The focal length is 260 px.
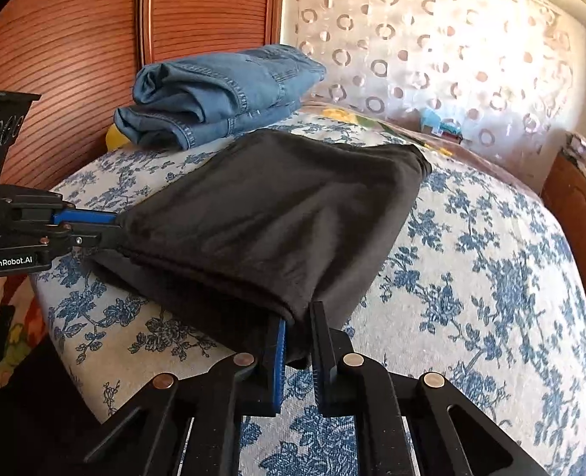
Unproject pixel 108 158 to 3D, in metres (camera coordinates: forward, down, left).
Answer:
(0.317, -0.122, 0.280)

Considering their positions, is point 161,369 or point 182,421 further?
point 161,369

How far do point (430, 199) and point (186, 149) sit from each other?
300 mm

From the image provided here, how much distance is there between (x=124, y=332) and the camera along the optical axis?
136 millimetres

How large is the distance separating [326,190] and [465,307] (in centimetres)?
14.8

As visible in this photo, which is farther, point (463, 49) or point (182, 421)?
point (463, 49)

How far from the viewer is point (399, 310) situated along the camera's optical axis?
161 millimetres

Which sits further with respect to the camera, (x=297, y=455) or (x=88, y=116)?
(x=88, y=116)

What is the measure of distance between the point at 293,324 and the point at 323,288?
31 millimetres

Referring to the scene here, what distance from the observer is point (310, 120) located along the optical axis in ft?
1.39

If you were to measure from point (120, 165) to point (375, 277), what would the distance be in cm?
34.4

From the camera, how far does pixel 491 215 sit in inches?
9.93

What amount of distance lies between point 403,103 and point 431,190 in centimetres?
188.5

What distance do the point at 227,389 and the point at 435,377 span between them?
61 mm

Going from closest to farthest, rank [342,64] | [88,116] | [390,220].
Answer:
[390,220], [88,116], [342,64]

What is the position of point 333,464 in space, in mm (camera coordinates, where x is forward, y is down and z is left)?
(91, 109, -19)

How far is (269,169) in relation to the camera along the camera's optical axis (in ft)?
0.84

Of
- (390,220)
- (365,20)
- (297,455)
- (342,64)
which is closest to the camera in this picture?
(297,455)

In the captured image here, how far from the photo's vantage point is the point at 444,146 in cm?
112.1

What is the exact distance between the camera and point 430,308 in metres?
0.16

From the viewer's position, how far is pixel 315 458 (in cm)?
9.4

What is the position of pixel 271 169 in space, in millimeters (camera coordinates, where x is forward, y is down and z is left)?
(256, -68, 21)

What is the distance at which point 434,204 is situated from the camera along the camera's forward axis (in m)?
0.26
